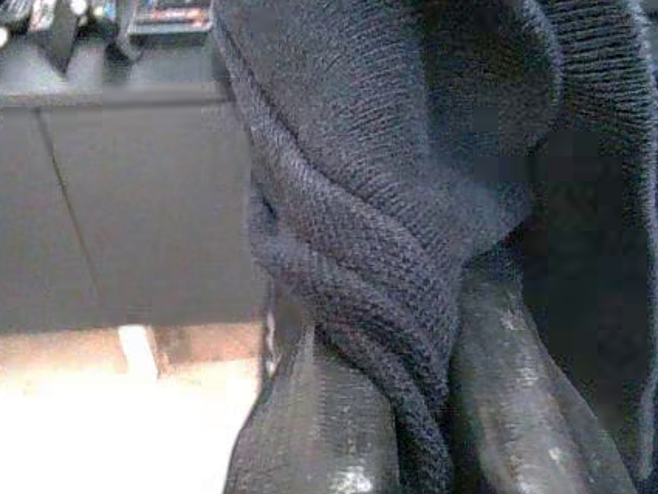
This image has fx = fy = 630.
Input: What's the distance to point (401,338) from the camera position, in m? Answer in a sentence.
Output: From where the picture was taken, point (401,338) is about 0.061 m away.
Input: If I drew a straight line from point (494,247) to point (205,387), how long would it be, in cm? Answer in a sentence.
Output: The distance of point (494,247) from point (205,387) is about 96.5 cm.
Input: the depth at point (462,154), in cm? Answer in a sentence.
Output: Along the camera's viewing axis, point (462,154) is 8.1 cm out.
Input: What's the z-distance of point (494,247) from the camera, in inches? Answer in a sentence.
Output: In camera coordinates, point (494,247) has a depth of 3.2 in.
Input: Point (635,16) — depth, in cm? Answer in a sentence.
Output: Point (635,16) lies at roughly 6.8 cm from the camera.
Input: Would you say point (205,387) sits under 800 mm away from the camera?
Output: No
